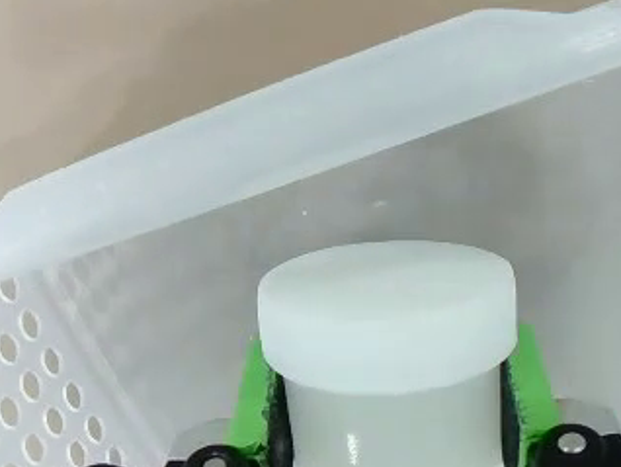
Input: What distance separates the spot at column 122, row 42 from the camera?
Output: about 158 millimeters
Input: Identify the one closer to the camera: the spot at column 106, row 395 or the spot at column 358, row 434.
Output: the spot at column 358, row 434
Input: Give the depth of the spot at column 344, row 450 relative to the camera.
Output: about 132 millimeters
Input: Estimate how far from the lens the spot at column 584, row 172 is.
Output: about 156 millimeters
Input: How far is the spot at column 543, row 4 from where the picture was taken?
Output: about 142 millimeters
Input: For this image, determine the depth of the spot at column 465, row 67.
Output: about 79 millimeters
Input: The spot at column 584, row 172 to the spot at column 344, row 450, how far?
Output: about 83 millimeters
